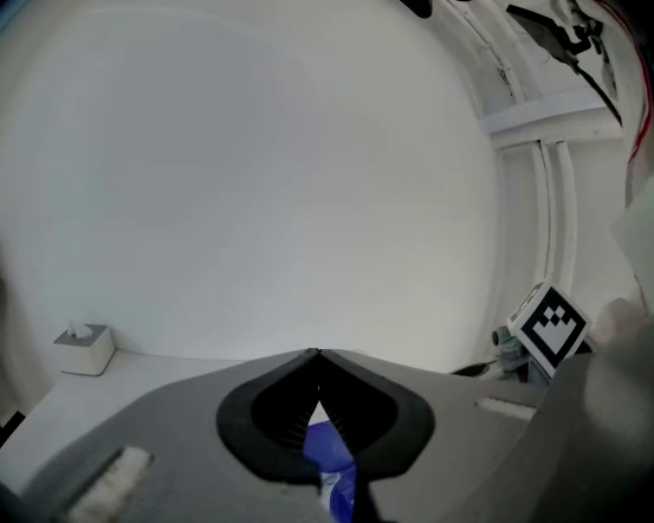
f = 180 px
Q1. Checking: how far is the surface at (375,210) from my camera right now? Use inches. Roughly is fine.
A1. 20

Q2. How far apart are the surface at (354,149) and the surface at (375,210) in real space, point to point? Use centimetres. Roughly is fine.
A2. 18

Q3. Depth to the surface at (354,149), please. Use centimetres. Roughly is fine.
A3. 46

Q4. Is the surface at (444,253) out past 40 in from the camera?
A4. No.

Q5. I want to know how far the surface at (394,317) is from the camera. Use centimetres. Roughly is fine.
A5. 59

